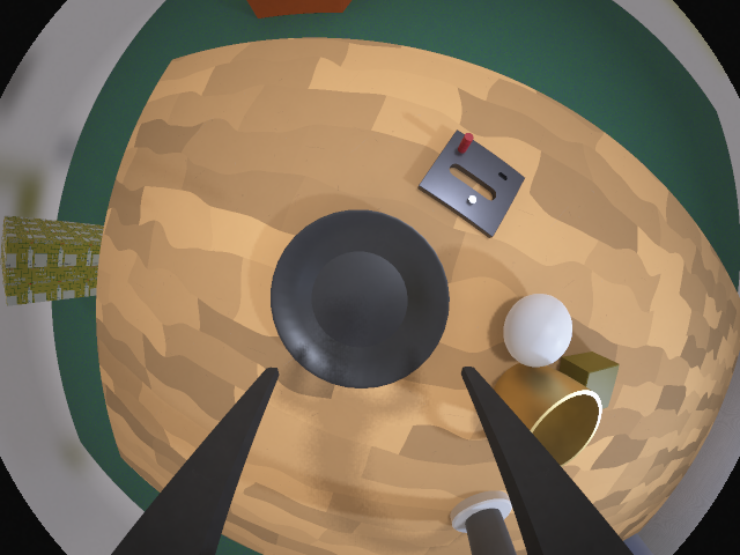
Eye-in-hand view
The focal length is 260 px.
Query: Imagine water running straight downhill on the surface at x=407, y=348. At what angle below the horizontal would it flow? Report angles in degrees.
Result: 31
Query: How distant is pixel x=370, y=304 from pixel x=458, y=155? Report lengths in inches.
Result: 6.5
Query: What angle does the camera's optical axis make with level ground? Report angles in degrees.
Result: 84
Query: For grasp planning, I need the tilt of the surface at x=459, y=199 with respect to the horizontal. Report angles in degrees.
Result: 0
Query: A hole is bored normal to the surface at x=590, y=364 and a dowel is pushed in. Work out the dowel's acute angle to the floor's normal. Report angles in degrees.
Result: 90
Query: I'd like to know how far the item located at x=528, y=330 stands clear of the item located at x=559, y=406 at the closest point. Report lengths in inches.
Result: 0.2
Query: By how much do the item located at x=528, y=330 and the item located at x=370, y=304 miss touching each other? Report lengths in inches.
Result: 2.1
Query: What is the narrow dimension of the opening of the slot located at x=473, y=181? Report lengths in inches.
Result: 0.5
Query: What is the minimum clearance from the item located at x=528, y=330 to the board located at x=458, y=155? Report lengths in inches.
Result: 2.5
